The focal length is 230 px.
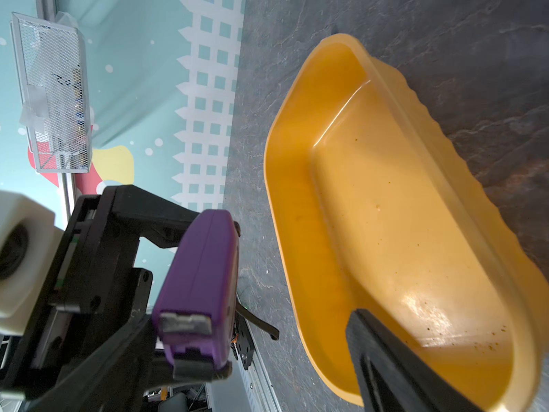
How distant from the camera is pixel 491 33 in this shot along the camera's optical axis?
155mm

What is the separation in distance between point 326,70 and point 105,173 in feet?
2.09

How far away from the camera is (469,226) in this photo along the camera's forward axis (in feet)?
0.36

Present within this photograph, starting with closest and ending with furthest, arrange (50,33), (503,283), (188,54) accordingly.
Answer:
(503,283) < (50,33) < (188,54)

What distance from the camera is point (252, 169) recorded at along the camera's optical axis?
0.51 meters

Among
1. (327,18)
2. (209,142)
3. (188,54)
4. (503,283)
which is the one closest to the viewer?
(503,283)

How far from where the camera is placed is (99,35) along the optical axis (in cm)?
48.2

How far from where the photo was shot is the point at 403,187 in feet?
0.67

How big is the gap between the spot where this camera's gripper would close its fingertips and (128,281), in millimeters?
101

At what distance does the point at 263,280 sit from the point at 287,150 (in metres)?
0.26

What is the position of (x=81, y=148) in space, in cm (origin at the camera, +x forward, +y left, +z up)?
(44.0, 40.5, 11.3)

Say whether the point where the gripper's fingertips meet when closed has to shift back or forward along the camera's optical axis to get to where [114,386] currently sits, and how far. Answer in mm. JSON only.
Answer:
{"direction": "back", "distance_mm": 33}

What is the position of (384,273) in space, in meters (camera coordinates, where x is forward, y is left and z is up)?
(0.220, -0.097, -0.056)

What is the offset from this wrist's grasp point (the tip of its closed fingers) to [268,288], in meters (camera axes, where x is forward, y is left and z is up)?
(0.336, 0.004, -0.094)

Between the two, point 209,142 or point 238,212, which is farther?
point 209,142

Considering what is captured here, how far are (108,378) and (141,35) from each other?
2.252ft

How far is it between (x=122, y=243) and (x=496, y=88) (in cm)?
25.1

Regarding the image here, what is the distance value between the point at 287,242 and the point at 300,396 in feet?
0.75

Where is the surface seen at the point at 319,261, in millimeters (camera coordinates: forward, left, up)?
(263, -48, -56)

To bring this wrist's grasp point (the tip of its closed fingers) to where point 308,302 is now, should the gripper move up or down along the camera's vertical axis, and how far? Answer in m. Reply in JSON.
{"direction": "down", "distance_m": 0.041}

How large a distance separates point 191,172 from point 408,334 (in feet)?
2.11

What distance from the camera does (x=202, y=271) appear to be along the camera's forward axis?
9.8cm

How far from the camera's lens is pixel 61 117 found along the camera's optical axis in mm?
399

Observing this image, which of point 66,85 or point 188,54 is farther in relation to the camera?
point 188,54

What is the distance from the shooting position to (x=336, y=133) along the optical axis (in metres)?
0.27

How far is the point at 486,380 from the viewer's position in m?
0.15
